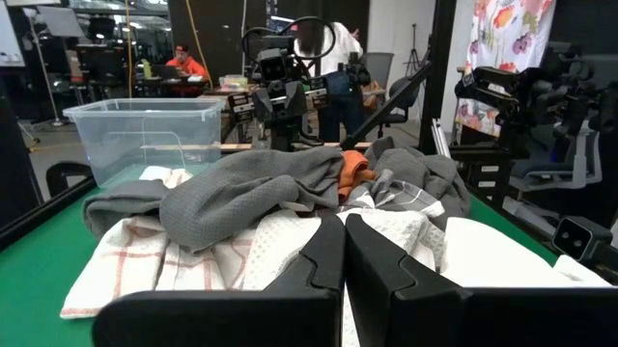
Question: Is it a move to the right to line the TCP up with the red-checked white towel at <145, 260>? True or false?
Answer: False.

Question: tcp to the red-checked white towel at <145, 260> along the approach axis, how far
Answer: 160 millimeters.

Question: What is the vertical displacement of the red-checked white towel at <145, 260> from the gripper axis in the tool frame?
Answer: Down: 126 millimeters.

